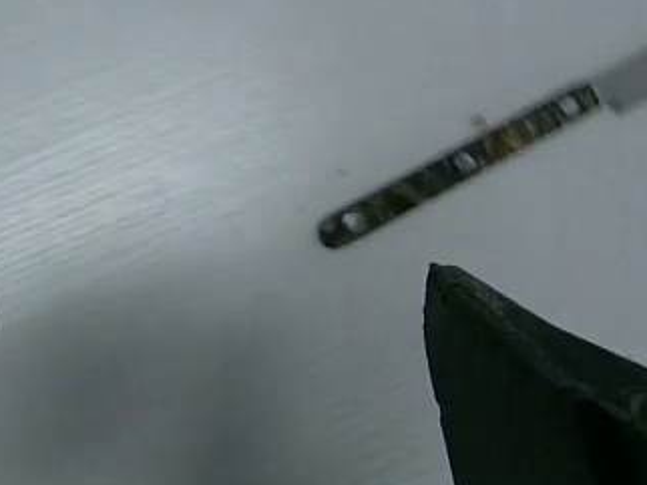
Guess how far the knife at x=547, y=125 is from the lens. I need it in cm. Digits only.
30
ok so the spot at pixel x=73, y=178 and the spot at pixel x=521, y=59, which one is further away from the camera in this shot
spot at pixel x=521, y=59
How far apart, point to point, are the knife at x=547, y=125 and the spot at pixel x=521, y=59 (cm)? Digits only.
3
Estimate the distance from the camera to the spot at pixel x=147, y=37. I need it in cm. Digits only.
27
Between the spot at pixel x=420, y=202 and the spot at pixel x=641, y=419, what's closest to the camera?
spot at pixel x=641, y=419
